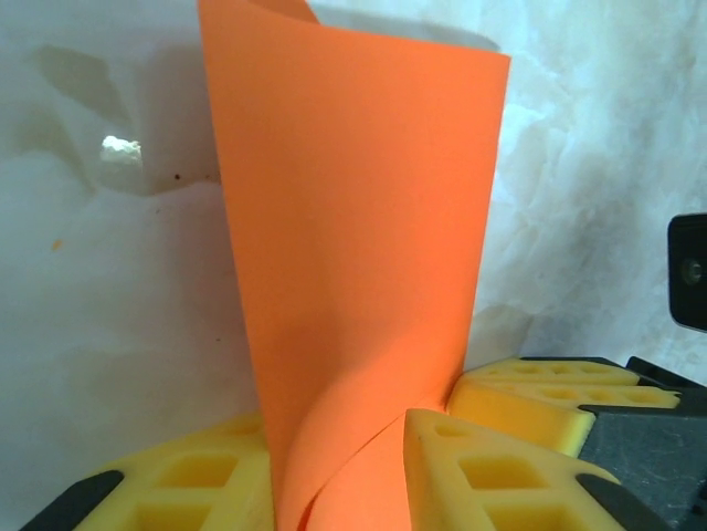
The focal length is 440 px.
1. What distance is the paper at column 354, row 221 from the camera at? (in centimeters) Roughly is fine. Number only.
9
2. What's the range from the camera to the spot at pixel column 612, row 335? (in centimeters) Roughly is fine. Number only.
23
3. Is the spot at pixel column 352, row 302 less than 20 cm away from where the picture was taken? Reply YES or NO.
YES
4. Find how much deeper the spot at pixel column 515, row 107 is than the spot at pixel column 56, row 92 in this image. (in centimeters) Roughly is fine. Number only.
6
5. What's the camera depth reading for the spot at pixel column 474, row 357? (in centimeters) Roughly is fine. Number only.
15
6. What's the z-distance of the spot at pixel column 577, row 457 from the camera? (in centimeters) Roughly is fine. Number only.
11
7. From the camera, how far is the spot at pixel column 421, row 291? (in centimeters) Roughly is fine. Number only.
11
